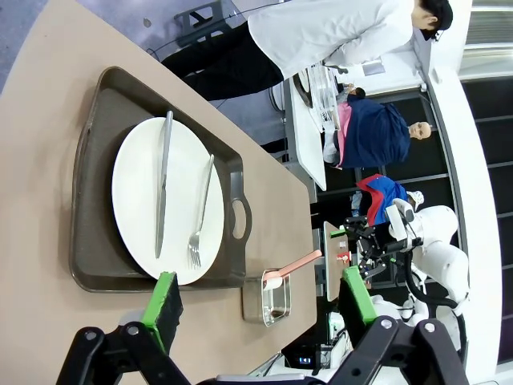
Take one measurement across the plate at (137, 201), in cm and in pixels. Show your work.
True size ≈ 25.0 cm
Opposite edges: (149, 119), (186, 284)
Size in the image = √((186 - 149)² + (284 - 119)²) = 169 px
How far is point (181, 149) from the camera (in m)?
0.468
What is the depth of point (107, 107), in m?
0.347
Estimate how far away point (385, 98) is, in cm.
496.7
